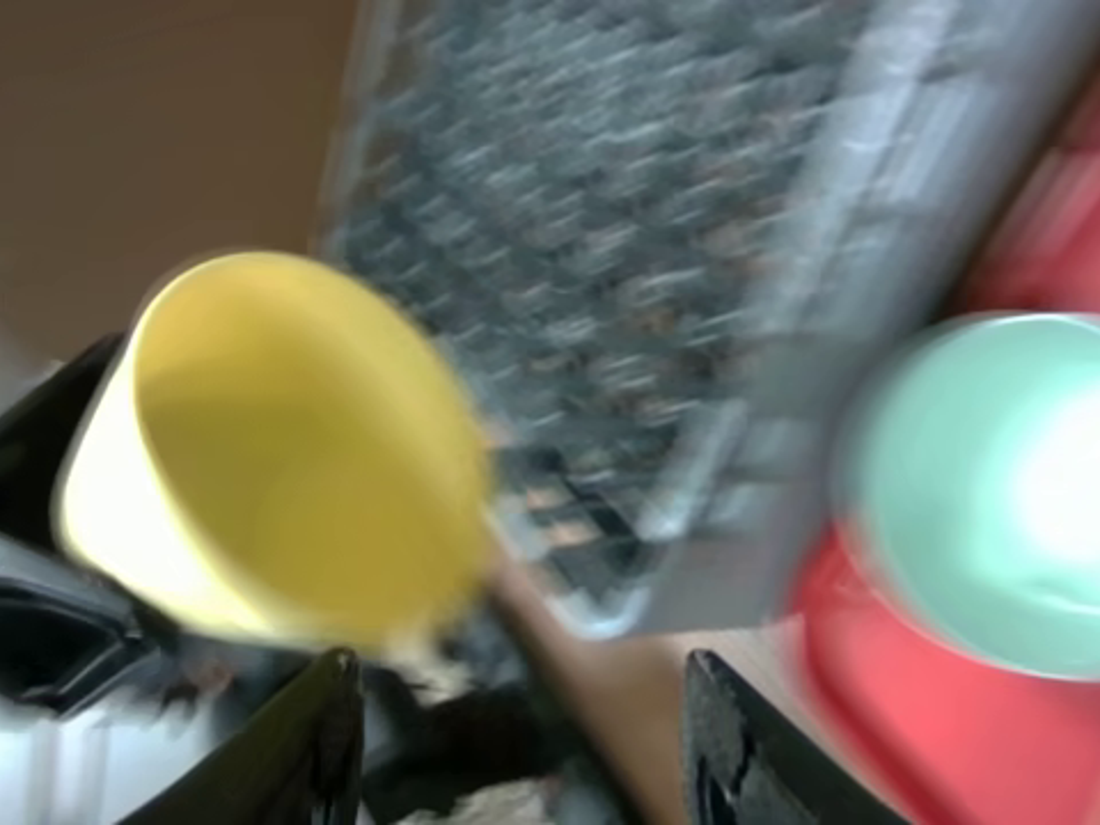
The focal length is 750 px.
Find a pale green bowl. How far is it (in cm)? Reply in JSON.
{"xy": [1048, 480], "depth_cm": 27.9}
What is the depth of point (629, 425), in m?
0.436
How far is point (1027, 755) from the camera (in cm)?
28.2
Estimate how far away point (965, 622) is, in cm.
26.9
